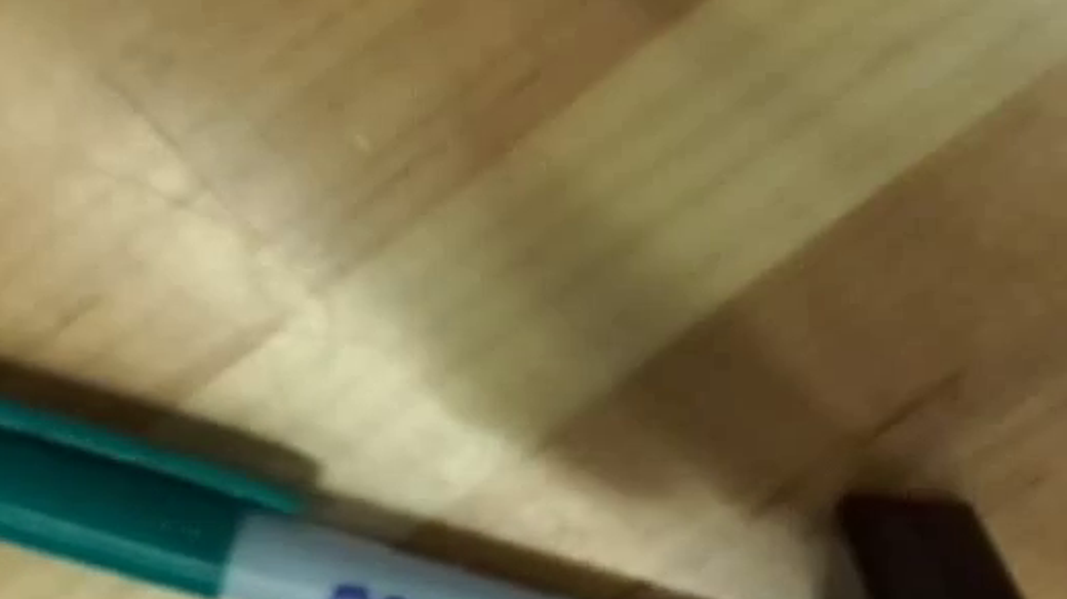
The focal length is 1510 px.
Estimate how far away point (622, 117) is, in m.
0.149
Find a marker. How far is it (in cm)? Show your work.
Location: (19, 474)
Endpoints: (219, 598), (254, 476)
Span in the image = sqrt((254 - 219)^2 + (598 - 476)^2) = 127 px
Physical span ≈ 1.3 cm
Distance = focal length * physical span / span in the image = 1510 * 1.3 / 127 = 15.5 cm
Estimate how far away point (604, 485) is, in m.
0.164
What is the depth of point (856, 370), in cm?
16.0
